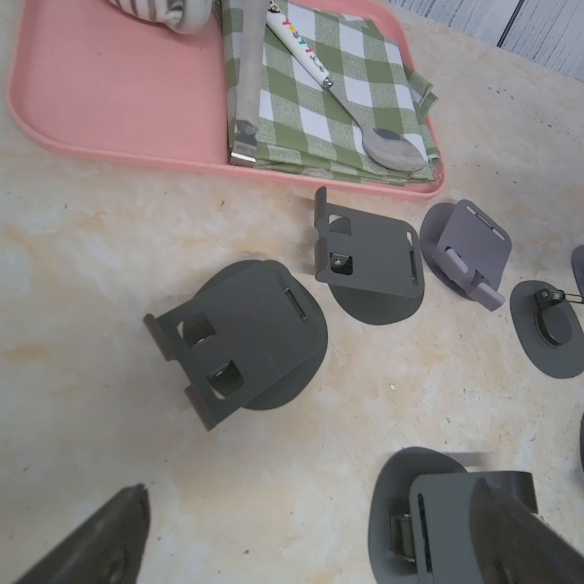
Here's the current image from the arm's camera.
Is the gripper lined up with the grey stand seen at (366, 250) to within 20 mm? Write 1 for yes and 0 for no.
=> 0
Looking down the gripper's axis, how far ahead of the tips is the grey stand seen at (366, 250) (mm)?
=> It's 157 mm.
